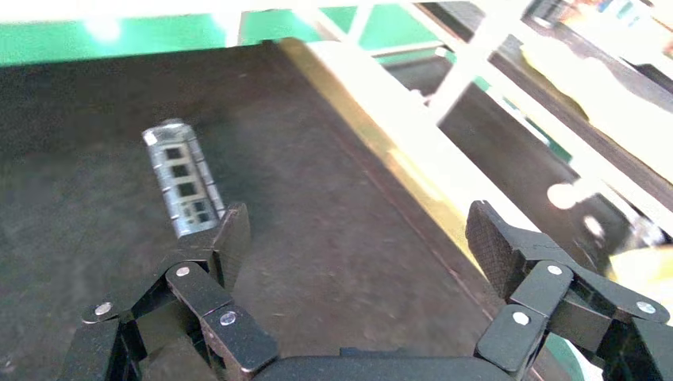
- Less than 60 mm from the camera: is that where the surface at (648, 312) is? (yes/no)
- No
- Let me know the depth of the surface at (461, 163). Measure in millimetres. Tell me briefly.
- 502 mm, roughly.
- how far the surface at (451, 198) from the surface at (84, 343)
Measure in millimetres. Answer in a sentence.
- It's about 422 mm.
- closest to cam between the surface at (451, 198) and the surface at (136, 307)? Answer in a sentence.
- It's the surface at (136, 307).
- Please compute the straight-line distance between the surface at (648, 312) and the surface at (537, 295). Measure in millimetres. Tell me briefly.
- Approximately 26 mm.
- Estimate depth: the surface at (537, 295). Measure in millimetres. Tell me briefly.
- Looks like 93 mm.
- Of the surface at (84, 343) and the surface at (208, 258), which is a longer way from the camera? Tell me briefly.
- Probably the surface at (208, 258).
